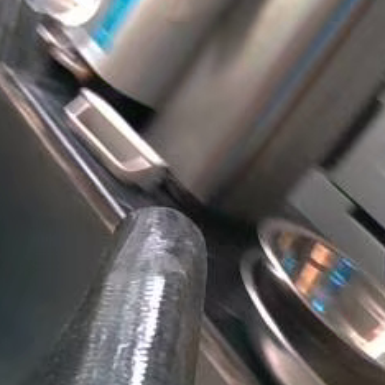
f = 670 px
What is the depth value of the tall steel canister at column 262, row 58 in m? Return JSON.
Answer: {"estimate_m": 0.467}
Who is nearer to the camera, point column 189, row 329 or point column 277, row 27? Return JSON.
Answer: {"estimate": "point column 189, row 329"}
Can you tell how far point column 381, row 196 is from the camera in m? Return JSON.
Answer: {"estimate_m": 0.699}
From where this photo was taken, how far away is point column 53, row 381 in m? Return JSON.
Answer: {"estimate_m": 0.064}
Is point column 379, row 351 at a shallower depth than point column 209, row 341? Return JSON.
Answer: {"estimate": false}
